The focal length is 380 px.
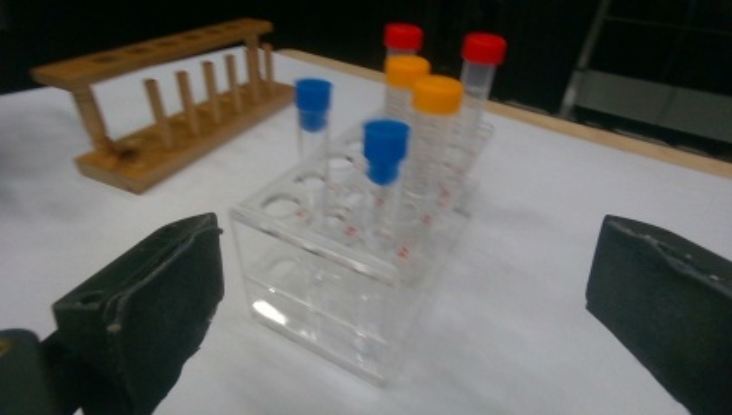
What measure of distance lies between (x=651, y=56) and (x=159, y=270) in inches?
78.33

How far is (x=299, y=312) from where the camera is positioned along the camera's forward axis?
0.594 ft

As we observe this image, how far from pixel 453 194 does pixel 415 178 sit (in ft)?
0.071

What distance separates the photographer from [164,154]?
12.29 inches

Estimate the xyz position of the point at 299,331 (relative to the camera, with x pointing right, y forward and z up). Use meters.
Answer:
(-0.033, 0.186, -0.061)

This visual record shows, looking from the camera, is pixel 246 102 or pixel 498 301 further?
pixel 246 102

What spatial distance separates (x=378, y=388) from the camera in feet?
0.570

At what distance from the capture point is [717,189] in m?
0.332

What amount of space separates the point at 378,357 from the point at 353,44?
162.4 centimetres

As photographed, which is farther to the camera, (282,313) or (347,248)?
(282,313)

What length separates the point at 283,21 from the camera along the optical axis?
1.465 m

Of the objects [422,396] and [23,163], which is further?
[23,163]

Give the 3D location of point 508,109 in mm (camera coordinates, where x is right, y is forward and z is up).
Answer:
(200, 523, 136)

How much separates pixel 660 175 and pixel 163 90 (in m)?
0.551

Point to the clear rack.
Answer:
(346, 260)

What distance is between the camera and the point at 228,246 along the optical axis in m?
0.247

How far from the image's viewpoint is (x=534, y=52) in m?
1.942

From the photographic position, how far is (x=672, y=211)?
0.987ft
